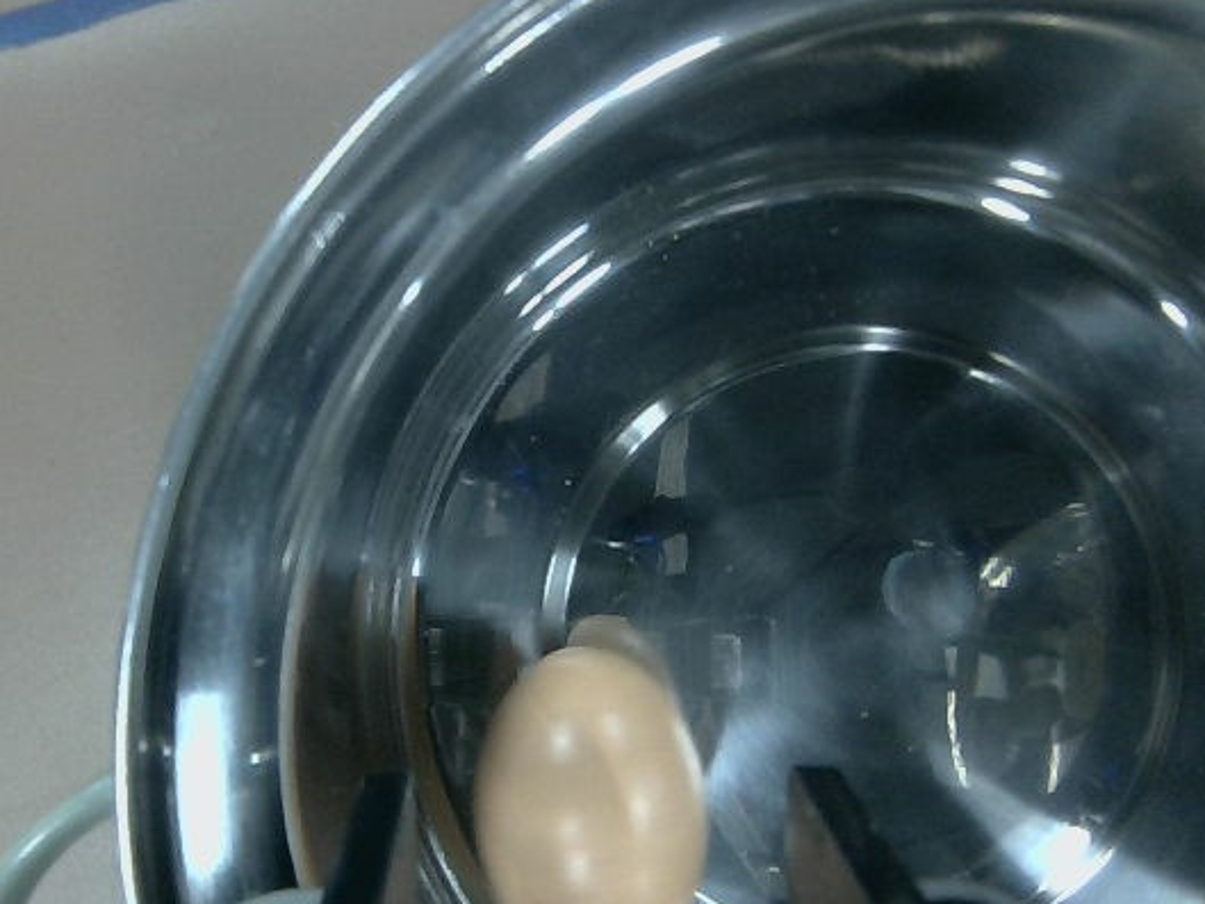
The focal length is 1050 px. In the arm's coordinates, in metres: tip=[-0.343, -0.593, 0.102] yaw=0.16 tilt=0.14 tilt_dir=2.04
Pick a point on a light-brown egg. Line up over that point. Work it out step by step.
Light-brown egg: at (588, 784)
Spot straight below the gripper: (593, 781)
Error right in the picture: about 0.000 m
Error up in the picture: about -0.001 m
Picture right, in the arm's axes = (cos(yaw), sin(yaw)) = (cos(0.16), sin(0.16)) = (0.987, 0.159)
Picture up, in the arm's axes = (-sin(yaw), cos(yaw)) = (-0.159, 0.987)
Move = error right * picture right + error up * picture up = 0.000 * (0.987, 0.159) + (-0.001) * (-0.159, 0.987) = (0.000, -0.001) m
Target = tip + move = (-0.343, -0.593) + (0.000, -0.001) = (-0.343, -0.594) m
Length of the move = sqrt(0.000^2 + (-0.001)^2) = 0.001 m
Already lined up (within 0.02 m)? 0.001 < 0.02, so yes
